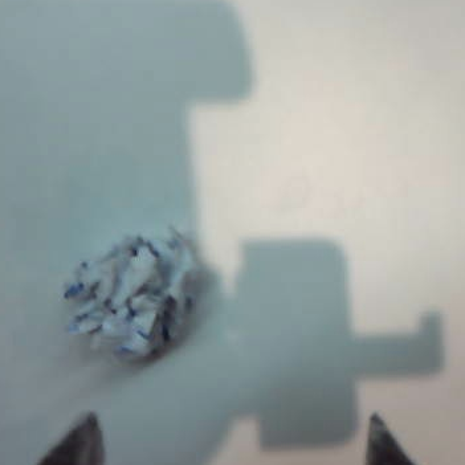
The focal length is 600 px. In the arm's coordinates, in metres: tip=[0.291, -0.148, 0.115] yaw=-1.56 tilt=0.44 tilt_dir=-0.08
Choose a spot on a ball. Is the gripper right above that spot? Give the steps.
Ball: pixel (133, 294)
Where the gripper would land: (250, 304)
Offset right in the picture ≈ -0.030 m
Offset up in the picture ≈ 0.008 m
Picture right, in the arm's axes = (cos(yaw), sin(yaw)) = (cos(-1.56), sin(-1.56)) = (0.011, -1.000)
Picture up, in the arm's axes = (-sin(yaw), cos(yaw)) = (1.000, 0.011)
Move = offset right × picture right + offset up × picture up = -0.030 × (0.011, -1.000) + 0.008 × (1.000, 0.011) = (0.008, 0.030) m
Goal = tip + move = (0.291, -0.148) + (0.008, 0.030) = (0.299, -0.118) m
Length of the move = √(0.008² + 0.030²) = 0.031 m
Lined up (within 0.02 m)? 0.031 ≥ 0.02, so no
